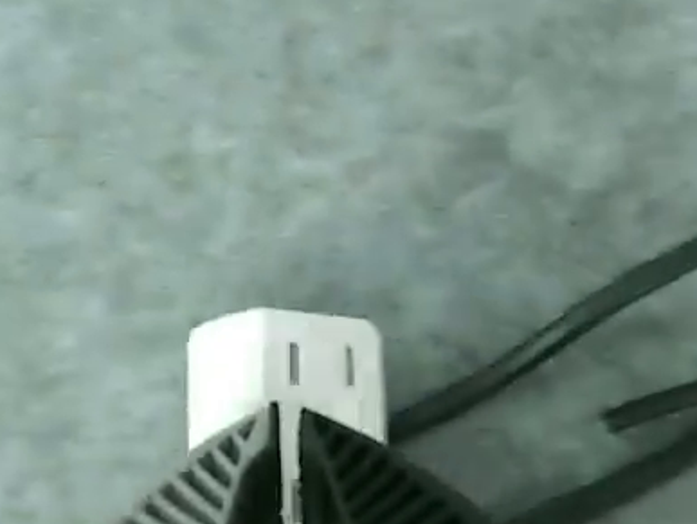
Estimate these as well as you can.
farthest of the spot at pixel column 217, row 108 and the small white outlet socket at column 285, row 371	The spot at pixel column 217, row 108.
